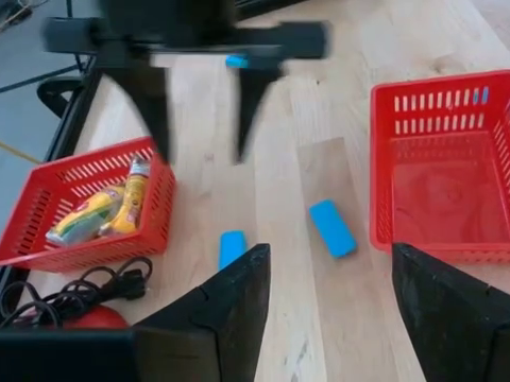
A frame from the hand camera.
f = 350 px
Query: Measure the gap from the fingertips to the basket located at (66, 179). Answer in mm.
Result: 372 millimeters
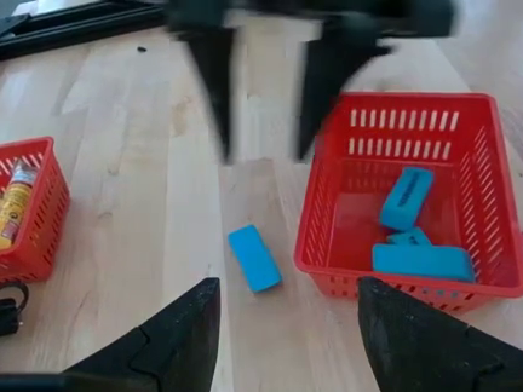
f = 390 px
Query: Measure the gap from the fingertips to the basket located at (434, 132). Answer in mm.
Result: 238 millimeters
